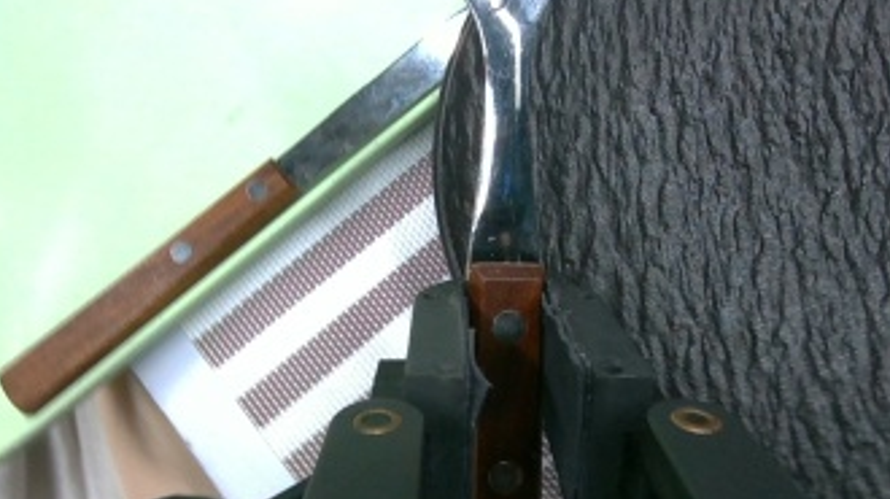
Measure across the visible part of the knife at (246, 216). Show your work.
Real span ≈ 1.4 cm
Edge pixels: (227, 192), (257, 230)
Apparent span = √((257 - 227)² + (230 - 192)²) = 48 px
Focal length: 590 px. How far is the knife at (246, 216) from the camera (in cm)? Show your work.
Depth = focal length × real span / apparent span = 590 × 1.4 / 48 = 17.2 cm
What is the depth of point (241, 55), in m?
0.190
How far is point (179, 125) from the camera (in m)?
0.187
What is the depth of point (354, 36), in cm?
18.9
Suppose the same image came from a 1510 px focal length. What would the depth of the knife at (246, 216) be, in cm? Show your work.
Depth = focal length × real span / apparent span = 1510 × 1.4 / 48 = 44.0 cm
